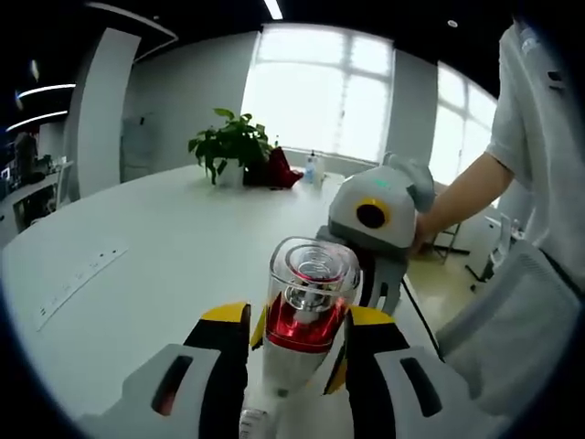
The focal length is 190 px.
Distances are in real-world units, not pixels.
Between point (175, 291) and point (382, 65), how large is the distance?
9.373 ft

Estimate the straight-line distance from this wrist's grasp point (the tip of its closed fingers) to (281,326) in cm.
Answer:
4.4

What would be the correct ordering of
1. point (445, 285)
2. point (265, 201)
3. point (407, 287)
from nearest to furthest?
point (407, 287) → point (265, 201) → point (445, 285)

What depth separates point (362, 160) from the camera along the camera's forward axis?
2.166m

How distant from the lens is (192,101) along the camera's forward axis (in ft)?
6.589

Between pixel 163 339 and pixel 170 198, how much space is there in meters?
0.567

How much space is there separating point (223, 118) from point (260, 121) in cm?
50.2

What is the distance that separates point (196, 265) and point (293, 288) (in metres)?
0.294

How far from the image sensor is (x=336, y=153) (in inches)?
86.41

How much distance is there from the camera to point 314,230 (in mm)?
517

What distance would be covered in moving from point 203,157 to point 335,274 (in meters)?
0.868

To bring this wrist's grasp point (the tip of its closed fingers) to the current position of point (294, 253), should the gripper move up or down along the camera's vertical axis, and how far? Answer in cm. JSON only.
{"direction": "up", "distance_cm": 3.5}

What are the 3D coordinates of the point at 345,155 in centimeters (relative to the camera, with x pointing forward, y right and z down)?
(219.0, 59.1, -77.4)

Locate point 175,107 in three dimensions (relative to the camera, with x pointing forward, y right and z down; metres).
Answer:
(2.028, -1.741, -1.604)

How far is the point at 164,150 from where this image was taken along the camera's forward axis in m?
2.252

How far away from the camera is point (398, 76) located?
66.28 inches

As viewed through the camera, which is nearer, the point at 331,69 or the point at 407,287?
the point at 407,287

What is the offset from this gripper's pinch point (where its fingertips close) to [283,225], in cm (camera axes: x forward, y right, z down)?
(39.4, -3.2, -3.5)

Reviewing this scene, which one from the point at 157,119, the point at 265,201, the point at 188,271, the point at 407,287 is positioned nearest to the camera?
the point at 188,271

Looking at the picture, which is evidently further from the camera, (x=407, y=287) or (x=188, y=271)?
(x=407, y=287)

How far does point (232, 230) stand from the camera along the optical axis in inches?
17.69

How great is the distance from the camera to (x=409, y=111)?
1833 millimetres

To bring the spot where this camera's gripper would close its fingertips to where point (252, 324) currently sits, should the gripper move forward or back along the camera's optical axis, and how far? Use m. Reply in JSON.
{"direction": "forward", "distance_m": 0.095}

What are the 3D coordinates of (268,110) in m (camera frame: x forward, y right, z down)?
(2.065, -0.343, -1.320)

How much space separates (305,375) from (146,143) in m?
3.427

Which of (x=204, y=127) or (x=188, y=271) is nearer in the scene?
(x=188, y=271)

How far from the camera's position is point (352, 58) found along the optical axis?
1.733 metres
